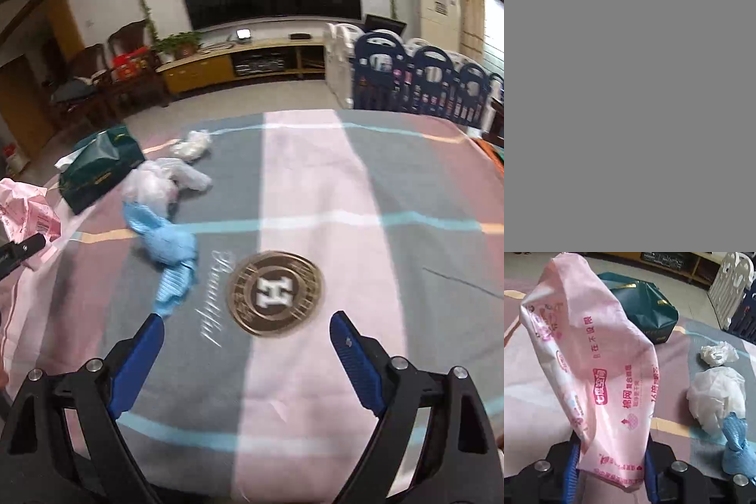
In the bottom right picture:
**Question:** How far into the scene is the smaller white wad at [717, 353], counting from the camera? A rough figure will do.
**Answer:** 29 centimetres

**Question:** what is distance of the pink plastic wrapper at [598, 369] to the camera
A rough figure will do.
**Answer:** 10 centimetres

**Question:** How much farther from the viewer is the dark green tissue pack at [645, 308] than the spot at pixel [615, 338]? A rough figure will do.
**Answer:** 16 centimetres

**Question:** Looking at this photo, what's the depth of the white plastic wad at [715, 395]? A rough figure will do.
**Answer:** 20 centimetres

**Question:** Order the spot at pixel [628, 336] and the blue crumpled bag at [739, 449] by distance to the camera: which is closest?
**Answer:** the spot at pixel [628, 336]

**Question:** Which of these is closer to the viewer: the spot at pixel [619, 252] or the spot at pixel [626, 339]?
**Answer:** the spot at pixel [626, 339]

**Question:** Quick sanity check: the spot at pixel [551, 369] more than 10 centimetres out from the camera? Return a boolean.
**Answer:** false

